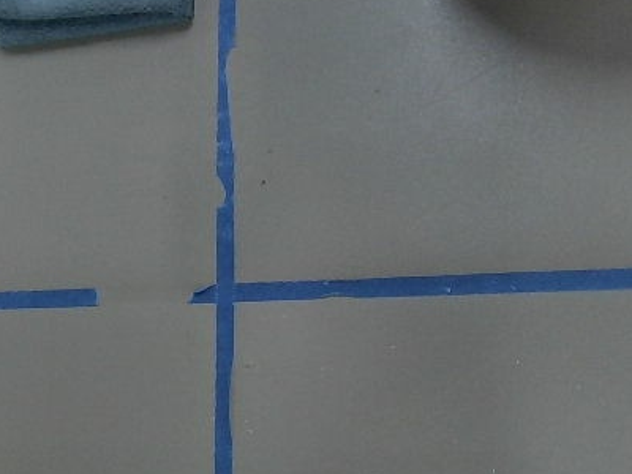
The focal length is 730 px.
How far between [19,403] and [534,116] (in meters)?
0.31

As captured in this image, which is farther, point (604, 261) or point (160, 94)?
point (160, 94)

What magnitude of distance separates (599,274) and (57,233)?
0.28 meters

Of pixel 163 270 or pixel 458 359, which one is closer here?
pixel 458 359

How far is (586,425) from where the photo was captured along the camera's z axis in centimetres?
33.5

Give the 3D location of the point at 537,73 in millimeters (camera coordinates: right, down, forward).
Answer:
(109, -80, 369)

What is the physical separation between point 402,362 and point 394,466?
0.165ft

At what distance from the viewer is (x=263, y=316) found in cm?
37.1

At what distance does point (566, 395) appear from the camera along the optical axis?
33.9 centimetres

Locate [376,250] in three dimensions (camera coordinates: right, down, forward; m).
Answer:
(0.030, 0.007, 0.367)

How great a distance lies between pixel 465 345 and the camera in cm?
35.1

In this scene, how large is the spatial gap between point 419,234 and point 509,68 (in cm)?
9.4

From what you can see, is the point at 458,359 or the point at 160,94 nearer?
the point at 458,359

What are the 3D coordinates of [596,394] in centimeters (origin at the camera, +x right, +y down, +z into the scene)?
(13.0, 7.3, 33.7)

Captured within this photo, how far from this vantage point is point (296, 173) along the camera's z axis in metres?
0.38

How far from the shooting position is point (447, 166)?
1.208 ft

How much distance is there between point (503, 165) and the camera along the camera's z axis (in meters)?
0.36

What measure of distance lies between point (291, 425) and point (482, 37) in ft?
0.71

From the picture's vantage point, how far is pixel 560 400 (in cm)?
33.9

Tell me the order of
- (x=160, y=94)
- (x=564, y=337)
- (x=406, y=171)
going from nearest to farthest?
(x=564, y=337) < (x=406, y=171) < (x=160, y=94)

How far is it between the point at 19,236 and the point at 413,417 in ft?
0.77

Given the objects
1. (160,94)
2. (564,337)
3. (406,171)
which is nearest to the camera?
(564,337)

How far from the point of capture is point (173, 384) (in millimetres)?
373
